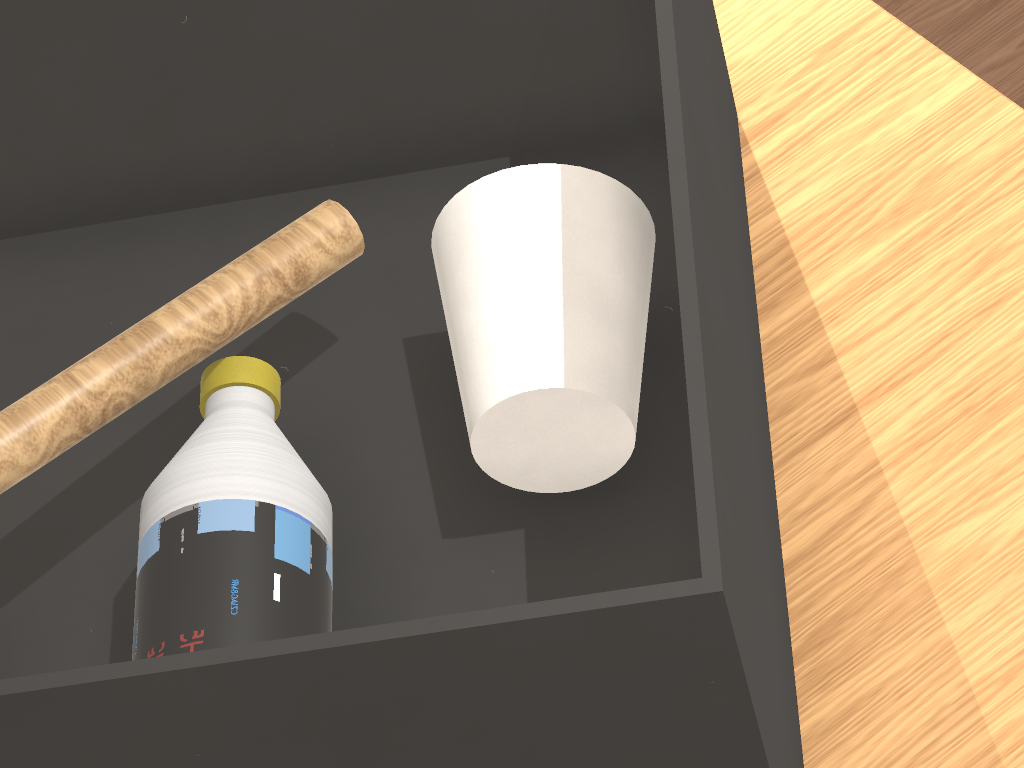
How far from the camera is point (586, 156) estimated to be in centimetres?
134.6

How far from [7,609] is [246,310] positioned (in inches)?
5.73

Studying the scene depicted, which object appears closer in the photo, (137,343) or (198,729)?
(198,729)

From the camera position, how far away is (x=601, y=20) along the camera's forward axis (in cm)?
129.9

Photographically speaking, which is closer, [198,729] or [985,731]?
[198,729]

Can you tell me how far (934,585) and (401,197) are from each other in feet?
0.974

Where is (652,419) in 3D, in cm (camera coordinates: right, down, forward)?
(5.3, 1.3, 125.2)

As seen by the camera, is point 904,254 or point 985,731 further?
point 904,254

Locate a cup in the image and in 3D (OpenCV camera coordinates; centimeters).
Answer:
[547, 320], at (1.3, -2.3, 119.3)

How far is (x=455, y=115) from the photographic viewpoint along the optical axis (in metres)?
1.336

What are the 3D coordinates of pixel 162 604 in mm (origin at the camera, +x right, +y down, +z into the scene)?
(-121, 76, 1158)

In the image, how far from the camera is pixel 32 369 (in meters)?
1.333

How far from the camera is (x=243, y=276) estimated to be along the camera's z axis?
1240 mm

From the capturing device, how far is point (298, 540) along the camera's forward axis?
3.864 ft

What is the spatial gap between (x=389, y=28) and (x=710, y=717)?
41.7cm

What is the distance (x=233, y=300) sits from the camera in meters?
1.235

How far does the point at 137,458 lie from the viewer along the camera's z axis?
4.238ft

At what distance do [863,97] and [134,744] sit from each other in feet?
1.627
